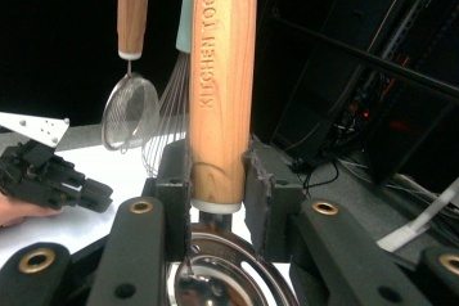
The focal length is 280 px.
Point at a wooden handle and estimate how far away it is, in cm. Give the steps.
Pixel: (224, 16)
Endpoints: (190, 103), (249, 106)
Size in pixels = √((249 − 190)² + (106 − 103)²) = 59 px
True size ≈ 2.1 cm
Depth = focal length × true size ÷ size in pixels = 280 × 2.1 ÷ 59 = 10.0 cm
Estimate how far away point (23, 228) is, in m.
0.374
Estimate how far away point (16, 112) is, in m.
1.282
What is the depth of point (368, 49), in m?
1.200
